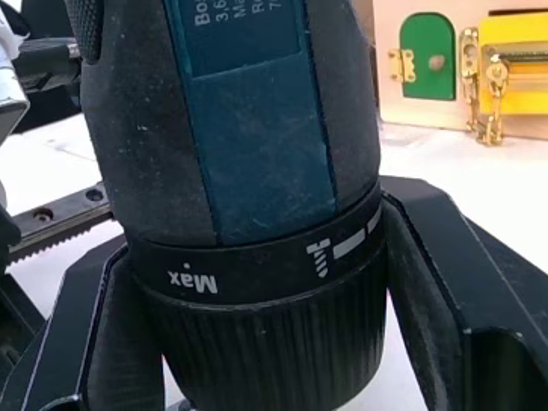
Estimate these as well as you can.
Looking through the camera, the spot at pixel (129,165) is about 6.9 centimetres away.
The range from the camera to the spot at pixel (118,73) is 6.4 centimetres.
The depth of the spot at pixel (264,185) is 6.8 centimetres.
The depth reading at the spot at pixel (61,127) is 55.2 centimetres.
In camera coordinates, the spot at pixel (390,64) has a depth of 45.2 centimetres.
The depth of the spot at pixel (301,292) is 7.5 centimetres.
